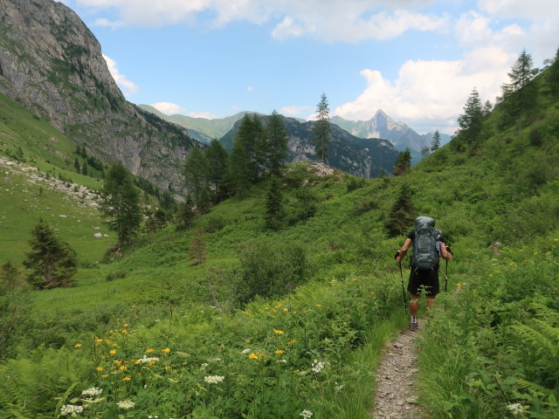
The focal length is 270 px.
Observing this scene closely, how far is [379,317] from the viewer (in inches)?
248

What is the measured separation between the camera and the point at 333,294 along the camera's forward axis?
7020 millimetres

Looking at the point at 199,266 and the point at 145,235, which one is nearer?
the point at 199,266

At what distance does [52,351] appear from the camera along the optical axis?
5.02 m

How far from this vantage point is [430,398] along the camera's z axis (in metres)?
3.35

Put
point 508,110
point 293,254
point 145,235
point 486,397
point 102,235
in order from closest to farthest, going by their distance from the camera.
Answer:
point 486,397, point 293,254, point 508,110, point 145,235, point 102,235

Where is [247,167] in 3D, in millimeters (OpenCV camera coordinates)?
(-5937, -7889, 50625)

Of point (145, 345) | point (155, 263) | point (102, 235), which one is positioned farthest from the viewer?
point (102, 235)

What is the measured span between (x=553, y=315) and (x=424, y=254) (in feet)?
10.2

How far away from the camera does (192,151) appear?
55.8m

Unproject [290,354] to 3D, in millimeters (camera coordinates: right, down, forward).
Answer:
(174, 2313, 4324)

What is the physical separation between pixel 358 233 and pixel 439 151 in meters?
30.4

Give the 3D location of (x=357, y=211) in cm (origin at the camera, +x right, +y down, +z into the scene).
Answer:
(821, 23, 2856)

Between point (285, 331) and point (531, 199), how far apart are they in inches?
595

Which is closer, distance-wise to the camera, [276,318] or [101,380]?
[101,380]

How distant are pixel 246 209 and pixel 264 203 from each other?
2.92 metres

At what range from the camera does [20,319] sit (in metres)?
8.62

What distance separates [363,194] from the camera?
3391cm

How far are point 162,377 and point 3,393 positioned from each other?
217cm

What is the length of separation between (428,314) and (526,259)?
3488 mm

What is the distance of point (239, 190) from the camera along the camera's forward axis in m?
51.3

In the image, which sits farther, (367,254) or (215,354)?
(367,254)

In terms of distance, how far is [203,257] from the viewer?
2856 cm
